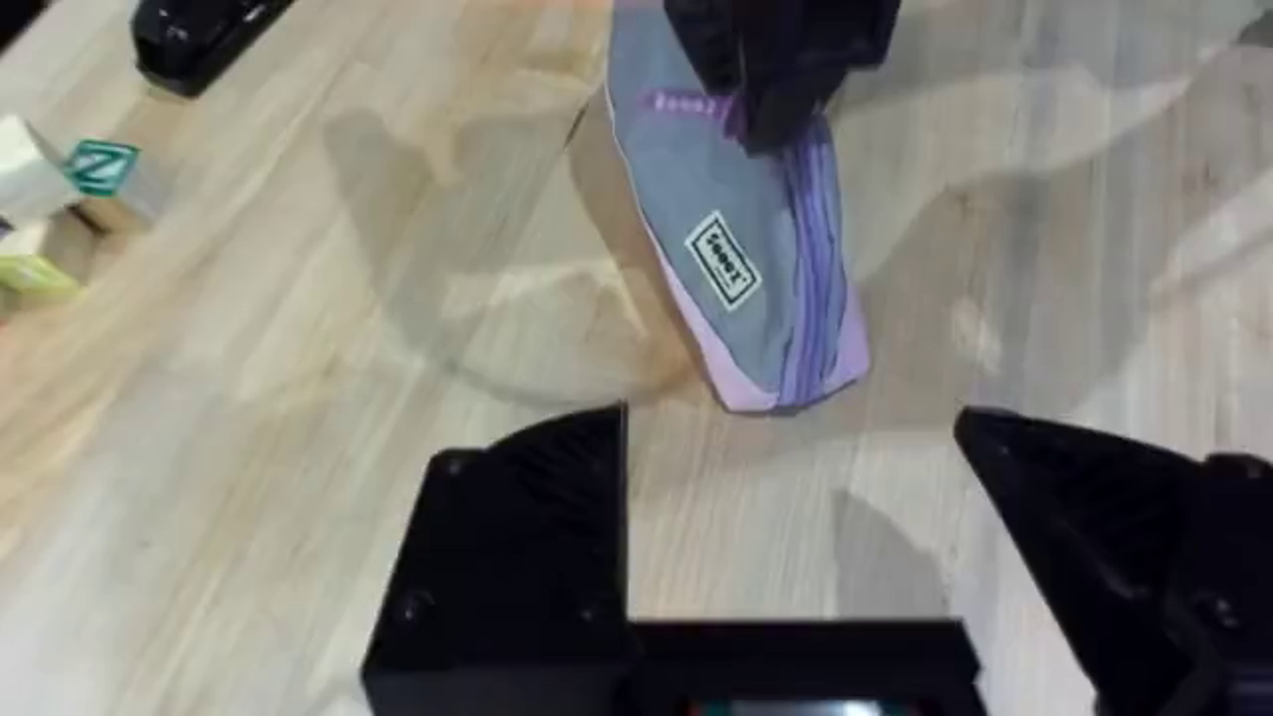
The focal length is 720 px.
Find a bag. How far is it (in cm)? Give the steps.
Pixel: (740, 211)
Opposite edges: (648, 228), (834, 164)
Size in the image = √((834 − 648)² + (228 − 164)²) = 197 px
Real size ≈ 8.4 cm
Depth = focal length × real size / size in the image = 720 × 8.4 / 197 = 30.7 cm
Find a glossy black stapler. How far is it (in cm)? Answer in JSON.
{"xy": [191, 32], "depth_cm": 37.9}
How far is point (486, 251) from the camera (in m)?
0.36
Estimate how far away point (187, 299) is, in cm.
34.1
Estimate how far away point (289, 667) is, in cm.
27.5
